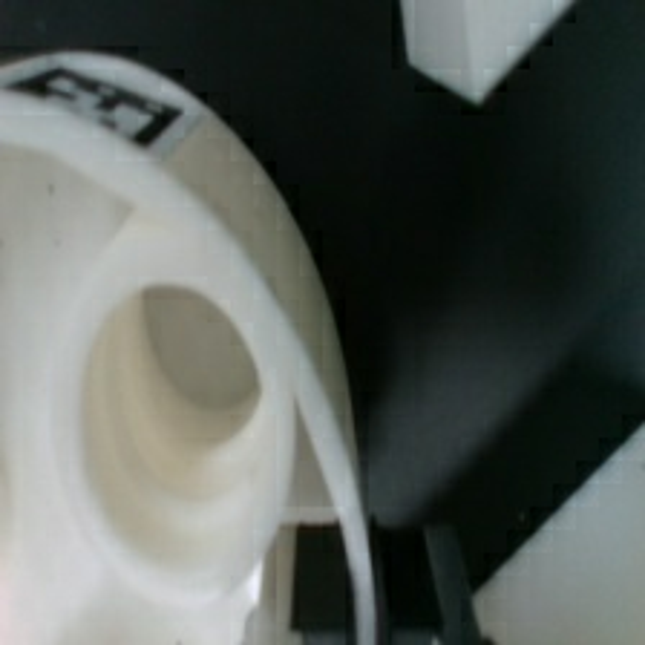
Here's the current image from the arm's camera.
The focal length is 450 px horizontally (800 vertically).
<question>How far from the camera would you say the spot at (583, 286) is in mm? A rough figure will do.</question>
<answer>93 mm</answer>
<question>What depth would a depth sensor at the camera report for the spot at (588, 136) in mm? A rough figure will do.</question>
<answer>87 mm</answer>
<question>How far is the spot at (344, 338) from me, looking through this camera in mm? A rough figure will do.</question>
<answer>93 mm</answer>
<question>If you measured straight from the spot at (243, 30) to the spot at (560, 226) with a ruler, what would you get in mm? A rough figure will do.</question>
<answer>64 mm</answer>
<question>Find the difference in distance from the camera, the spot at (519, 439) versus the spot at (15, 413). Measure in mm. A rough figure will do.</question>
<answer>22 mm</answer>
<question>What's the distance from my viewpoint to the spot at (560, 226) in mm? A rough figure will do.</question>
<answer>90 mm</answer>
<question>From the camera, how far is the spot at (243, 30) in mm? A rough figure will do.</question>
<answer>81 mm</answer>
